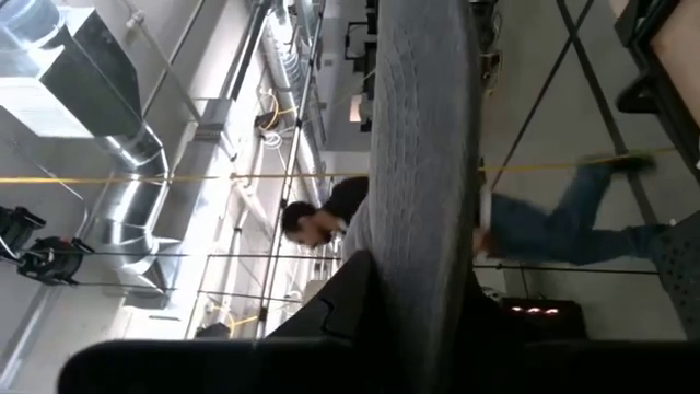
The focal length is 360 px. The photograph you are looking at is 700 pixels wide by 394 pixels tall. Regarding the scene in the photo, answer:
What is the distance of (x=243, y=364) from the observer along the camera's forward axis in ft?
0.115

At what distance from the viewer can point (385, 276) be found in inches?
3.19

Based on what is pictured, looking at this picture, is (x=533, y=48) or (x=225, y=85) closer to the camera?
(x=533, y=48)

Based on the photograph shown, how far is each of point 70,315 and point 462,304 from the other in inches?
106.88

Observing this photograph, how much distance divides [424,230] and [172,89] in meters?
3.593

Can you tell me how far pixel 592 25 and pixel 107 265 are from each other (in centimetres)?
346.1

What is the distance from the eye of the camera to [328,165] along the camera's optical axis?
19.692ft

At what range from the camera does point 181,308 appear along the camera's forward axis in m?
2.777

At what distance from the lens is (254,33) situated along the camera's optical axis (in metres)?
4.153

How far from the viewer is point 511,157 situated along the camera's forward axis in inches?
140.52

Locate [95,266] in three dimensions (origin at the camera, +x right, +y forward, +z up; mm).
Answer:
(-1544, 2105, -395)

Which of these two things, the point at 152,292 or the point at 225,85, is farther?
the point at 225,85

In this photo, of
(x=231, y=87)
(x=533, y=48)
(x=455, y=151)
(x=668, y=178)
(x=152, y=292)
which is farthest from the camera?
(x=231, y=87)

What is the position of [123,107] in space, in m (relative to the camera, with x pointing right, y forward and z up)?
(-1.235, 1.886, 0.499)

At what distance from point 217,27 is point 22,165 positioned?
8.508 feet

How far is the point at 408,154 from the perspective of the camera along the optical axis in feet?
0.243

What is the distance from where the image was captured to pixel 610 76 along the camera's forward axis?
2.089 m

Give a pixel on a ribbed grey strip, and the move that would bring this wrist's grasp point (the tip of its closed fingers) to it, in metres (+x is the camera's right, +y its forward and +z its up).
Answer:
(421, 153), offset (0.004, -0.039, 0.028)
